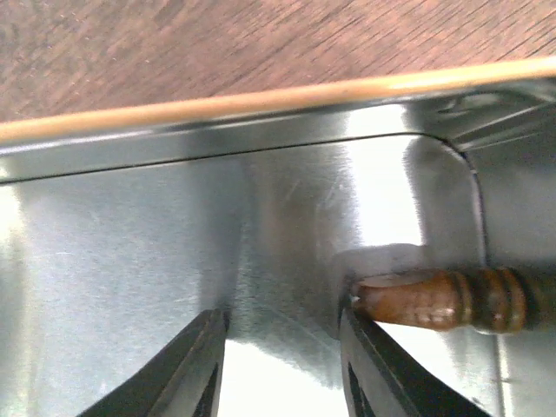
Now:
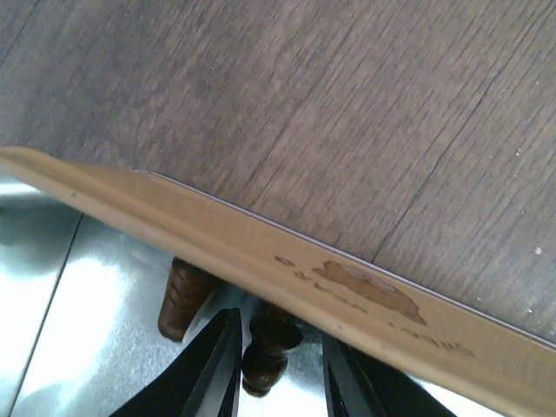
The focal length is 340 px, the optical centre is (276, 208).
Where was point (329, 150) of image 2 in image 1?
[411, 22]
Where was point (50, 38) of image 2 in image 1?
out of view
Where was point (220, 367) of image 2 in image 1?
on the gripper
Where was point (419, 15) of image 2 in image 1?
out of view
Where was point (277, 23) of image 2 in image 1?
out of view
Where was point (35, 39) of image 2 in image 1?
out of view
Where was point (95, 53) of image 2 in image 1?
out of view
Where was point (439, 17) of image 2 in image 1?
out of view
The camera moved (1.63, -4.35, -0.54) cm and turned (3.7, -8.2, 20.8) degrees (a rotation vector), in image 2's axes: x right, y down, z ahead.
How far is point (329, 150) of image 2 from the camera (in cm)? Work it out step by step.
Match in image 1: (411, 22)
Lens distortion: small
Without the rotation = (411, 22) rotated by (-3.7, 8.2, -20.8) degrees = (389, -4)
Shift in y = -4 - 150 = -154 px
Pixels from centre = -4 - 208 = -212 px
Depth = (focal length * move down - pixels from centre * move ahead) / shift = (340 * (-4.35) - (-212) * (-0.54)) / (-154) = (-1479 - 114.48) / (-154) = -1593.48 / (-154) = 10.3 cm
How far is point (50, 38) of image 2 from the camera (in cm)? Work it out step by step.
Match in image 1: out of view, so can't triangulate
Depth: about 11.9 cm
